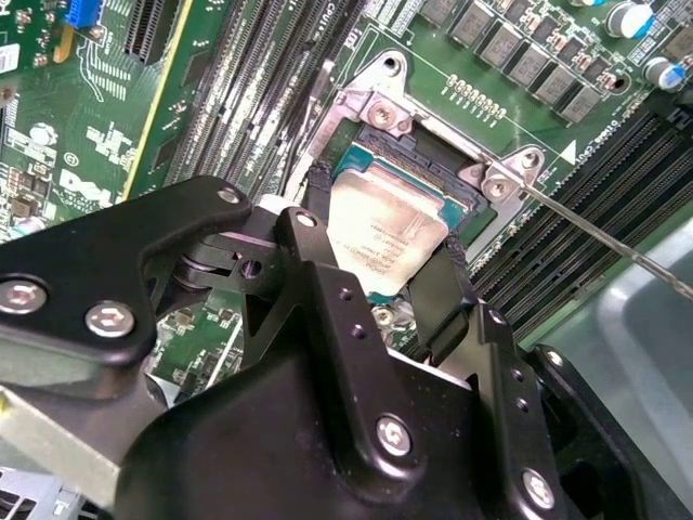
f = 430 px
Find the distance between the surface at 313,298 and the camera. 81 millimetres
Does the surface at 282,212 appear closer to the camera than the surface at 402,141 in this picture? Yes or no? Yes
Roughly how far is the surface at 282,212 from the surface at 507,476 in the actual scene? 76 millimetres
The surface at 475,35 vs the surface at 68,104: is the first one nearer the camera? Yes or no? Yes
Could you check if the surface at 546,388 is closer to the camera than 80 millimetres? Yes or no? No
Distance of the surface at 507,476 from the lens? 66 millimetres
